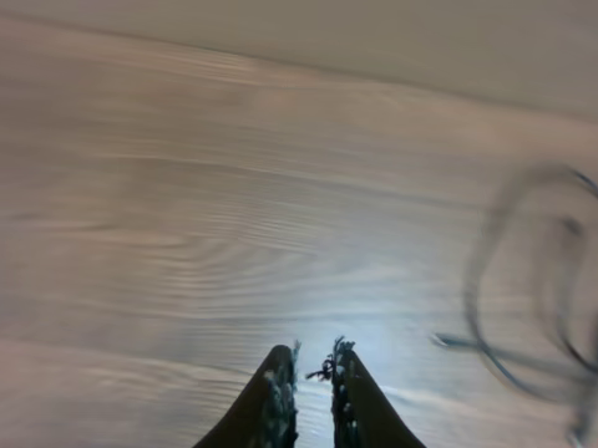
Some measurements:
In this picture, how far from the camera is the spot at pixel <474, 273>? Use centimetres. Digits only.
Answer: 43.5
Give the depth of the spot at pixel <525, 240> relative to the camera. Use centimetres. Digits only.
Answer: 45.5
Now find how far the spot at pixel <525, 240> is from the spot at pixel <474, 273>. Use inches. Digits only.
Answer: 3.2
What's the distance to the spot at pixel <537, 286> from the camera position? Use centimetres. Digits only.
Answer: 43.4
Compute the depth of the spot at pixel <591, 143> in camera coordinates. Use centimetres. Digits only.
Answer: 51.8
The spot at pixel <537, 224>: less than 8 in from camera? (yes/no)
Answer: no
